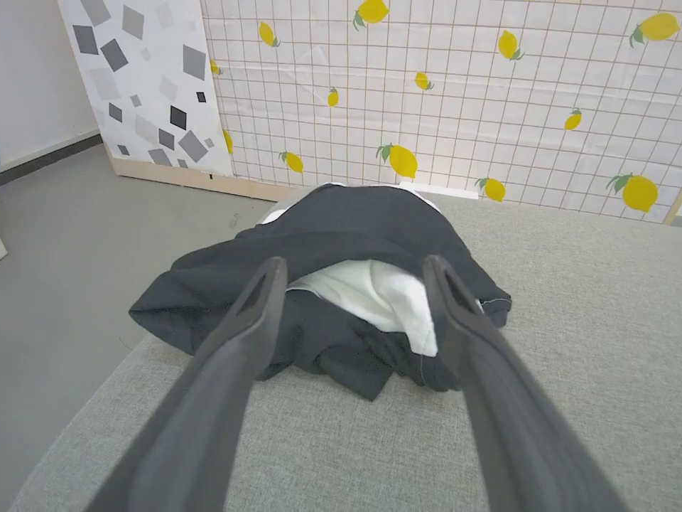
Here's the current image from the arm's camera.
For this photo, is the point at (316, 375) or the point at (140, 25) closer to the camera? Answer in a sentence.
Pretty sure it's the point at (316, 375).
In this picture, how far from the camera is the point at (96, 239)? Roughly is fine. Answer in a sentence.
Its depth is about 110 cm.
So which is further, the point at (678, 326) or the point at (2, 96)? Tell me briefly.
Looks like the point at (2, 96).
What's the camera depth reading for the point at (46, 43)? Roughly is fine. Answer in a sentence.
I'd say 134 cm.
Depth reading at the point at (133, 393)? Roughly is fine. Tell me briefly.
24 cm or so.
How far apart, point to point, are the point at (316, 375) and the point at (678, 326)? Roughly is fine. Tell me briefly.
Roughly 30 cm in a straight line.
